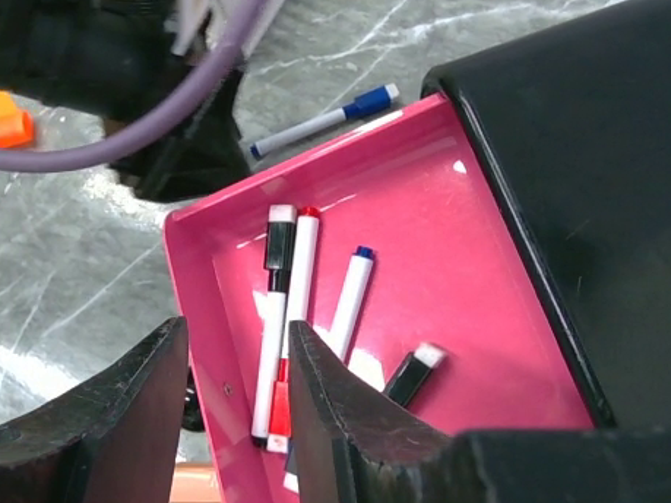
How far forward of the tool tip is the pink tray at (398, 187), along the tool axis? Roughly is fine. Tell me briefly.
Close to 11 cm.

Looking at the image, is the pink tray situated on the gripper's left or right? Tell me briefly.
Right, as far as I can tell.

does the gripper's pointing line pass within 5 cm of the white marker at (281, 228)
no

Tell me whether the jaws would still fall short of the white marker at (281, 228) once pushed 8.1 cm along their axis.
yes

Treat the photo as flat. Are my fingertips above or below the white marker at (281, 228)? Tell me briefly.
The fingertips appear below the white marker at (281, 228) in the photo.

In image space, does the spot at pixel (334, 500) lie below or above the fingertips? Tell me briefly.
The spot at pixel (334, 500) appears below the fingertips in the photo.

